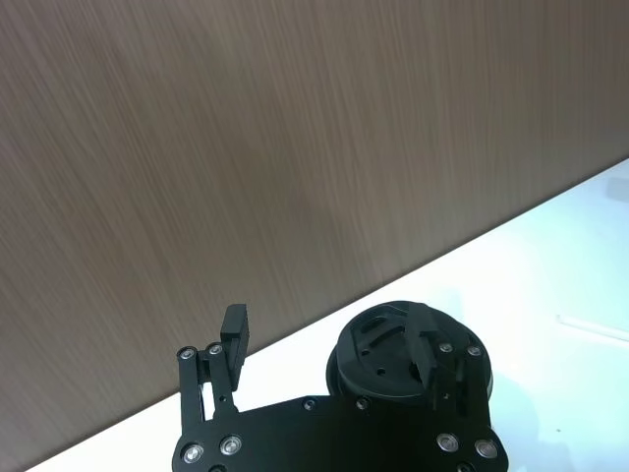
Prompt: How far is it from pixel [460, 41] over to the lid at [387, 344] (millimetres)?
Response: 340 mm

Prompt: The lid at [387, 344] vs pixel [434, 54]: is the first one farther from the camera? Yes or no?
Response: No

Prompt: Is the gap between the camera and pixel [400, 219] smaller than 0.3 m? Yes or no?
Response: No

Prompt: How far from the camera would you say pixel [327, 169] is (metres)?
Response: 0.380 m

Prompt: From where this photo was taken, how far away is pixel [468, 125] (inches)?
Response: 17.2 in

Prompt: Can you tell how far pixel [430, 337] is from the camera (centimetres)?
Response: 16.3 cm

